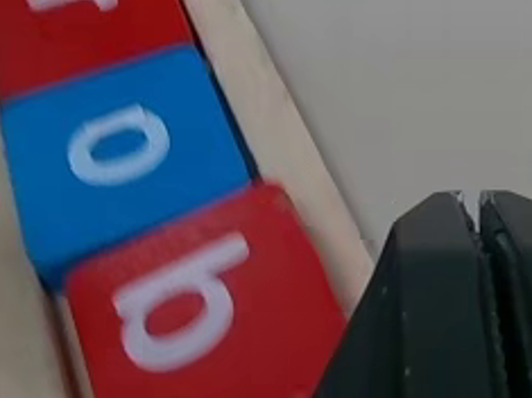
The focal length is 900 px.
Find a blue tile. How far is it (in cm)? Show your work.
Pixel: (127, 148)
Edges: (17, 201), (222, 111)
Apparent size = √((222 - 17)² + (201 - 111)²) = 224 px
Actual size ≈ 3.2 cm
Distance = focal length · actual size / apparent size = 900 · 3.2 / 224 = 12.9 cm
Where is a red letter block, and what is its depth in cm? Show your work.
Pixel: (207, 322)
Edges: (95, 394), (332, 290)
Apparent size = √((332 - 95)² + (394 - 290)²) = 259 px
Actual size ≈ 3.1 cm
Distance = focal length · actual size / apparent size = 900 · 3.1 / 259 = 10.8 cm
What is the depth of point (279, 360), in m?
0.11
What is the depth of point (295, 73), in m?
0.15
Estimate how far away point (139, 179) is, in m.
0.13
